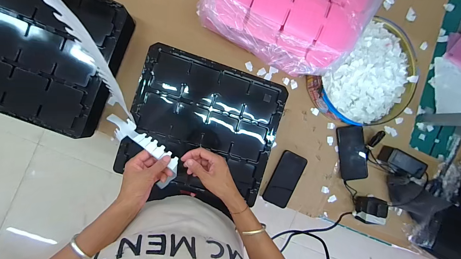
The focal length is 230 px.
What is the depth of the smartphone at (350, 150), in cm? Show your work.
Opposite edges: (350, 125), (355, 179)
Physical size parallel to the image plane ≈ 16.9 cm
Size in pixels = √((355 − 350)² + (179 − 125)²) = 54 px
Distance = focal length × physical size / size in pixels = 230 × 16.9 / 54 = 72.0 cm
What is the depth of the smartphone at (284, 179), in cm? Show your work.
Opposite edges: (296, 153), (272, 203)
Physical size parallel to the image plane ≈ 17.0 cm
Size in pixels = √((296 − 272)² + (203 − 153)²) = 55 px
Distance = focal length × physical size / size in pixels = 230 × 17.0 / 55 = 71.1 cm
